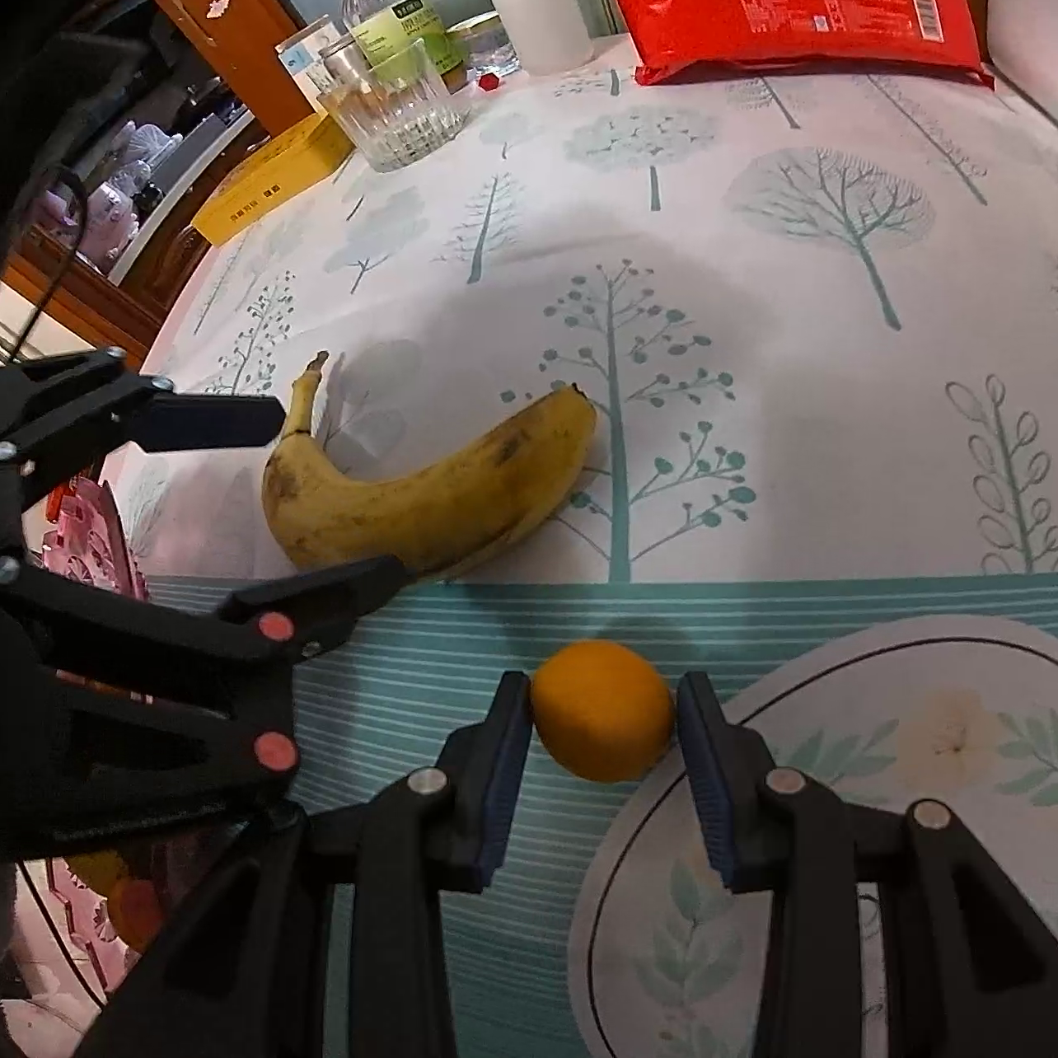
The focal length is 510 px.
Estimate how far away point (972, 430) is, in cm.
12.8
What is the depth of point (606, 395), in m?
0.160
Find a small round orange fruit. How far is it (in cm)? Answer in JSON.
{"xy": [603, 713], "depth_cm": 10.6}
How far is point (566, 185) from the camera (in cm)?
20.1
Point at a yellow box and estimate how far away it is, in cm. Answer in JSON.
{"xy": [278, 185], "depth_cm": 29.0}
